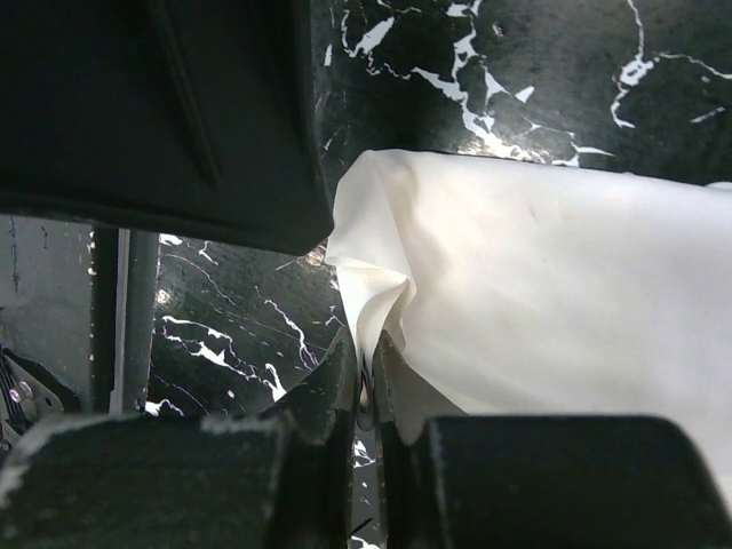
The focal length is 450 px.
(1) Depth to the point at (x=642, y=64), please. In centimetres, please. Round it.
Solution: The point at (x=642, y=64) sits about 11 centimetres away.
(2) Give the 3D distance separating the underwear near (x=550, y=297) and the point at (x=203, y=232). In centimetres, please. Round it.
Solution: I get 10 centimetres.
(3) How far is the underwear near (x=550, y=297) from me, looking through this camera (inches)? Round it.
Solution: The camera is 5 inches from the underwear near (x=550, y=297).
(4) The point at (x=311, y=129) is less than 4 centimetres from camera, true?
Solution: No.
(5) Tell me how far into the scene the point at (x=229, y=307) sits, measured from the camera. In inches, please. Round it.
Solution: Approximately 8 inches.
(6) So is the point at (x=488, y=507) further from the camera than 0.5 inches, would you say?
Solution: Yes.
